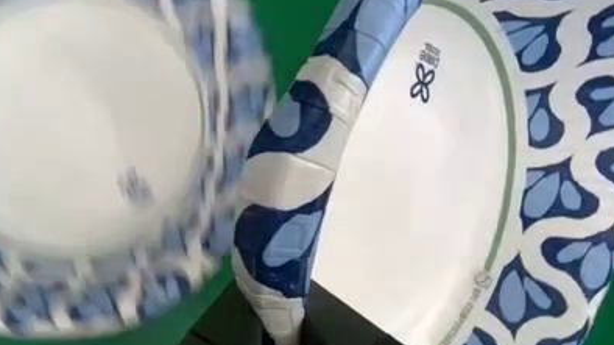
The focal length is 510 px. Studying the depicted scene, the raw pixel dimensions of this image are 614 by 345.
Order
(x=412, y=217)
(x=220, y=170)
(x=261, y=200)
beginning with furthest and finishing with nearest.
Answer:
(x=220, y=170)
(x=412, y=217)
(x=261, y=200)

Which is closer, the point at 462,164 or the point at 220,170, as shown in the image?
the point at 462,164

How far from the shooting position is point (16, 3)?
22.7 centimetres

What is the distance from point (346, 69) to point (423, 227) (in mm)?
104

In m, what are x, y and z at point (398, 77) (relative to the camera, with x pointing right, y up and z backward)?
(0.026, 0.028, -0.157)

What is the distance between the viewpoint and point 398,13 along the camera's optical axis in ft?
0.288

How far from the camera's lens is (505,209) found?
0.634ft

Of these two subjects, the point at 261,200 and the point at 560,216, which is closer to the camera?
the point at 261,200

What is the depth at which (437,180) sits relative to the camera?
0.176m

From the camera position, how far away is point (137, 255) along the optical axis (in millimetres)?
222

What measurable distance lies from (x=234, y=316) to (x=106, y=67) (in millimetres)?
196

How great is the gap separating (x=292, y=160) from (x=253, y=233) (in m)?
0.013

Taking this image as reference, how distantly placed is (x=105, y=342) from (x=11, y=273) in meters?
0.056

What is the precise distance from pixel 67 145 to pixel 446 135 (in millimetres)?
171

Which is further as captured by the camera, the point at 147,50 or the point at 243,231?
the point at 147,50

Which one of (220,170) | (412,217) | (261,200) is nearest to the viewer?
(261,200)

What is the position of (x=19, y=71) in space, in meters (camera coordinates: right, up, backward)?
(-0.138, 0.049, -0.230)

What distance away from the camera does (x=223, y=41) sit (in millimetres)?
219

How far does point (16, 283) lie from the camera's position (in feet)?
0.655

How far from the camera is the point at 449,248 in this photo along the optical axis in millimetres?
185

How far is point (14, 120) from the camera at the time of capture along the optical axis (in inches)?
9.00

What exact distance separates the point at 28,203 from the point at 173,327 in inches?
3.63

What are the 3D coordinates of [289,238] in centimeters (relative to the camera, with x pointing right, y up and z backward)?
(-0.3, -1.0, -8.0)
